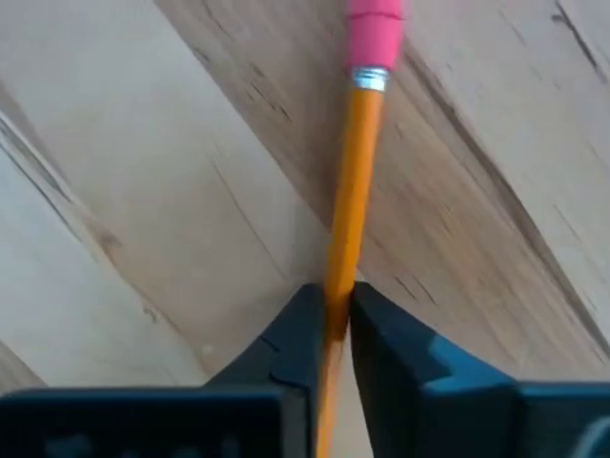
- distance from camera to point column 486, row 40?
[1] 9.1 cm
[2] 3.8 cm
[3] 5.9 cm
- 1
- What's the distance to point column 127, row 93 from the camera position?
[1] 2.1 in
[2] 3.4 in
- 2
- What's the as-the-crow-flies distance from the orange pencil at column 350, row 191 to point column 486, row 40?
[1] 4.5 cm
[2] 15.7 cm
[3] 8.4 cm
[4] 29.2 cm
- 1
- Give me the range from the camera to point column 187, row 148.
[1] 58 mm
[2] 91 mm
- 2
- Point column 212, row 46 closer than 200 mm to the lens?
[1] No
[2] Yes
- 2
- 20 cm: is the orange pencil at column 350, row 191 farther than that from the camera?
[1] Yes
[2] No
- 2
